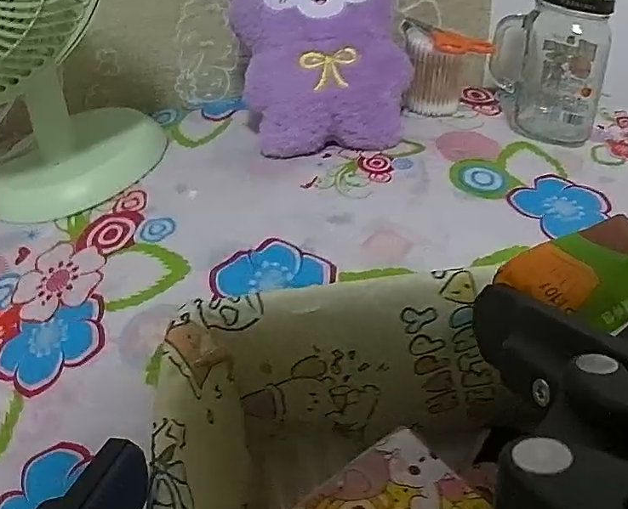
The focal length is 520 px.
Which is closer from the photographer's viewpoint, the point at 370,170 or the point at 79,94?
the point at 370,170

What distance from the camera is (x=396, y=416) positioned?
0.607 feet

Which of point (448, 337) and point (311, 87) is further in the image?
point (311, 87)

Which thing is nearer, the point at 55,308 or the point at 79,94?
the point at 55,308

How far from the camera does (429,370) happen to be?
172mm

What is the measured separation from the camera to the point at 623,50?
1.665ft

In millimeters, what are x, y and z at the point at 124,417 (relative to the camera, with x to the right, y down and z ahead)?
(-94, 78, 237)

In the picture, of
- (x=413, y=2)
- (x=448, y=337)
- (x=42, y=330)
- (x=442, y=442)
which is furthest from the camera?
(x=413, y=2)

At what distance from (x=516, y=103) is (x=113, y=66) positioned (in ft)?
1.290

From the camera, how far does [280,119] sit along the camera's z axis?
1.305 feet

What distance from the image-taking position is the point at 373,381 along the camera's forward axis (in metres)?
0.172

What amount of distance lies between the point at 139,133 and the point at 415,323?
13.91 inches

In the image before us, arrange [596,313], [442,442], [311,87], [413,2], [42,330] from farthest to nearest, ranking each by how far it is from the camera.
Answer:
1. [413,2]
2. [311,87]
3. [42,330]
4. [442,442]
5. [596,313]

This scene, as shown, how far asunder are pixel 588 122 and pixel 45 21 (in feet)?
1.406

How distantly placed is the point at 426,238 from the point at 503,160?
129mm

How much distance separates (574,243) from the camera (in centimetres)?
11.4

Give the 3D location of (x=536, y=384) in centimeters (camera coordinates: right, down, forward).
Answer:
(3.9, 2.3, 8.5)

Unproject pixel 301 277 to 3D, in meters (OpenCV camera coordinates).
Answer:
(-0.007, 0.013, 0.307)

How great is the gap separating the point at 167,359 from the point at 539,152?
14.95 inches

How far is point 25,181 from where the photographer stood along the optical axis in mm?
387

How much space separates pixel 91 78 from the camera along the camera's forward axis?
492mm

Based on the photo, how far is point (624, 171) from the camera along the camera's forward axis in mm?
391

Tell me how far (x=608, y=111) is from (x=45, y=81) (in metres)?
0.542
